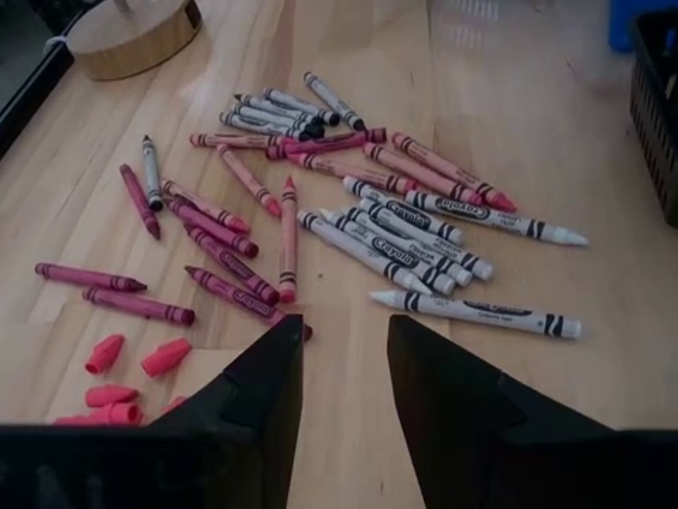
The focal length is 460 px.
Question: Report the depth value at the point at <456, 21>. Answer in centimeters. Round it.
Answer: 37 centimeters

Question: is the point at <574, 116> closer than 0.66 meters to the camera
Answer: Yes

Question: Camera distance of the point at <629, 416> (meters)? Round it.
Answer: 0.18 meters

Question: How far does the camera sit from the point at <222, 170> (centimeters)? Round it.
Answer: 32 centimeters

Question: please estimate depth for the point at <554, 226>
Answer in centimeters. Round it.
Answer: 23 centimeters

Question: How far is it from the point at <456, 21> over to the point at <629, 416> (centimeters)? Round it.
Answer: 31 centimeters

